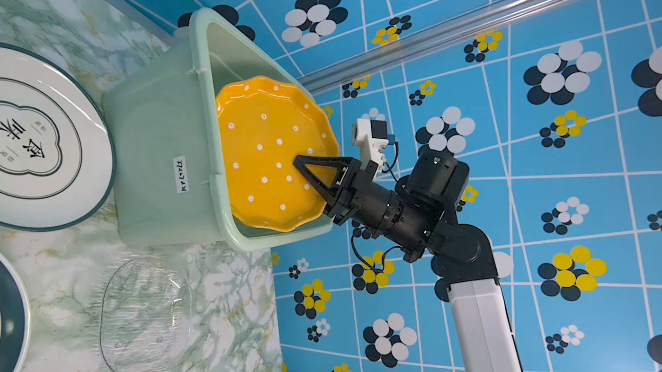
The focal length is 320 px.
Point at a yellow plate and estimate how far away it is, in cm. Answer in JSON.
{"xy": [273, 124], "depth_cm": 43.7}
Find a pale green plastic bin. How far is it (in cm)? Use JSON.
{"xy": [159, 106], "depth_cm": 36.2}
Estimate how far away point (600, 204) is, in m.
0.553
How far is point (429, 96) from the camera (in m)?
0.692
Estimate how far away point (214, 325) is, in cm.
56.0
